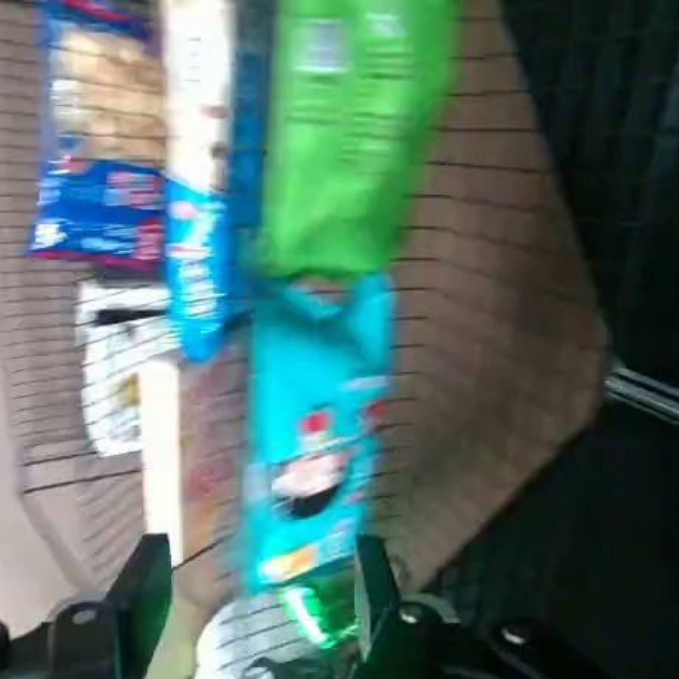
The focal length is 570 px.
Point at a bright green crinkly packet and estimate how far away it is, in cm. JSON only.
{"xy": [362, 70], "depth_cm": 16.4}
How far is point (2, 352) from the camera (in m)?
0.509
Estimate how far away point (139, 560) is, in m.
0.130
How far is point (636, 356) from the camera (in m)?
0.839
